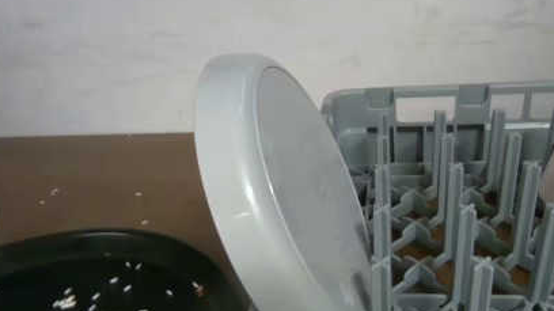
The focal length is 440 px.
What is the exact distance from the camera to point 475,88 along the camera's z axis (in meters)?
0.43

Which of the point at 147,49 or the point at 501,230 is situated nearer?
the point at 501,230

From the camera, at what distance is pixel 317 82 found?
61.5 centimetres

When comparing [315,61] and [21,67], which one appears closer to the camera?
[315,61]

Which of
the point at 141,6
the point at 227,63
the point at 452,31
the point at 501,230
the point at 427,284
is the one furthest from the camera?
the point at 141,6

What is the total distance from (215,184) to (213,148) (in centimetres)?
1.4

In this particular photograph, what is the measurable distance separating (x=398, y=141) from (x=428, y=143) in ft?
0.11

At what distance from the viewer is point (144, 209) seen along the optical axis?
0.51 metres

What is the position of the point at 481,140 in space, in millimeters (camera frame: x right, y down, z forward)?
(221, -17, 453)

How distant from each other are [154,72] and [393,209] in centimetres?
42.6

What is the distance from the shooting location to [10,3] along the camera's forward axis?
67.8 cm

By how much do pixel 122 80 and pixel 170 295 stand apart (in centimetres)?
41.5

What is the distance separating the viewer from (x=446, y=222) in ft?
1.14

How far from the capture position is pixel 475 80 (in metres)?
0.56

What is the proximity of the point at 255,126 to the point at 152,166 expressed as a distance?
0.45m

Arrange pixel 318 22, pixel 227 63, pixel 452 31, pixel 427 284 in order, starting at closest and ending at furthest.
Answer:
pixel 227 63 < pixel 427 284 < pixel 452 31 < pixel 318 22

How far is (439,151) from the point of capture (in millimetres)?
429

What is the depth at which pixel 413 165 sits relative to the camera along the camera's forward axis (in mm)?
471

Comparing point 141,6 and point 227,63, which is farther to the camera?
point 141,6

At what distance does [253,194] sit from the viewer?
0.17 m

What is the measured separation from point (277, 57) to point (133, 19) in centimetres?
20.4

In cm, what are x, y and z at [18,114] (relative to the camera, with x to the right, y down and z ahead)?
(-40.6, -6.3, 76.1)

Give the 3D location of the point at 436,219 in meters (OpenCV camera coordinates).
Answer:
(0.145, 0.058, 0.382)
